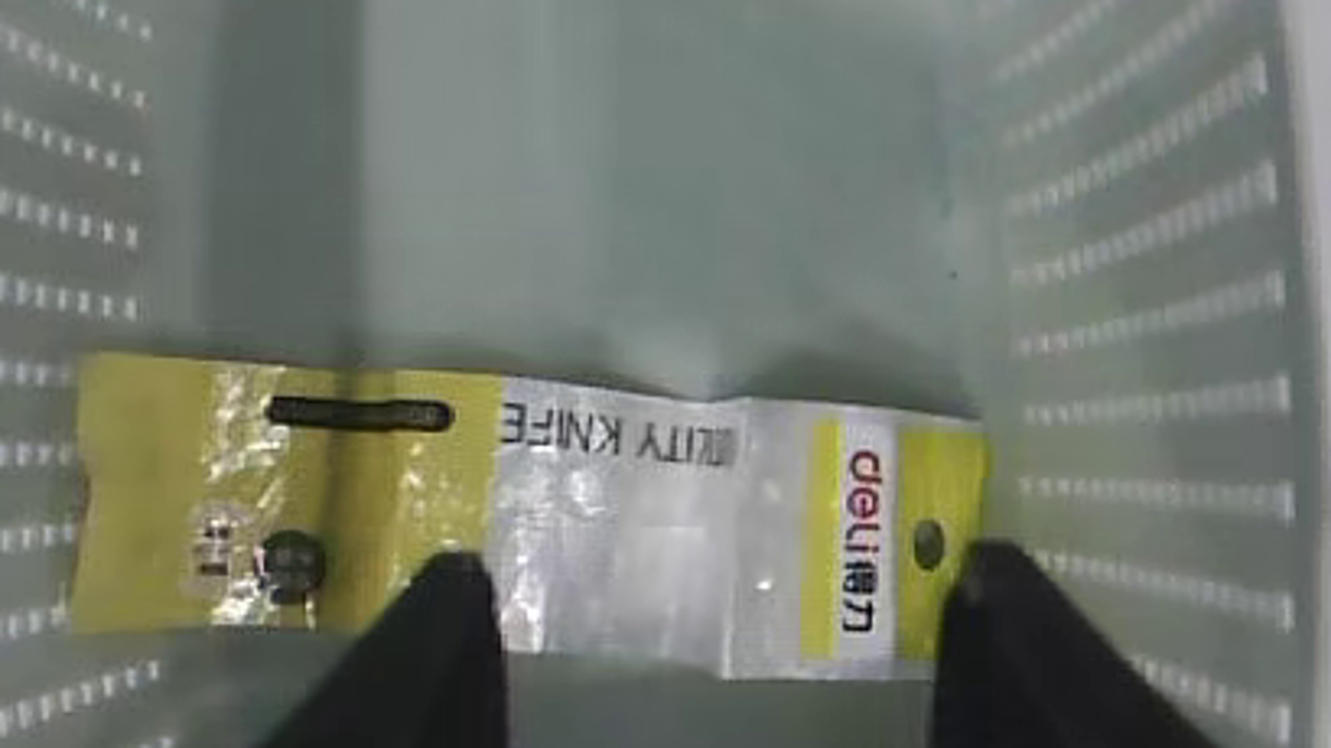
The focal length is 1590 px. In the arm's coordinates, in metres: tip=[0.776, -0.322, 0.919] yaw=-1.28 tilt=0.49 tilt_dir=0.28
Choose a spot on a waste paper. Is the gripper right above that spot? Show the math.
Waste paper: pixel (532, 499)
Spot straight below the gripper: (693, 482)
Gap right in the image ≈ -0.023 m
Gap up in the image ≈ -0.003 m
Image right, in the arm's axes = (cos(yaw), sin(yaw)) = (cos(-1.28), sin(-1.28)) = (0.287, -0.958)
Image up, in the arm's axes = (-sin(yaw), cos(yaw)) = (0.958, 0.287)
Move = gap right × image right + gap up × image up = -0.023 × (0.287, -0.958) + (-0.003) × (0.958, 0.287) = (-0.009, 0.021) m
Target = tip + move = (0.776, -0.322) + (-0.009, 0.021) = (0.767, -0.301) m
Length of the move = √((-0.009)² + 0.021²) = 0.023 m
Lined up (within 0.02 m)? 0.023 ≥ 0.02, so no
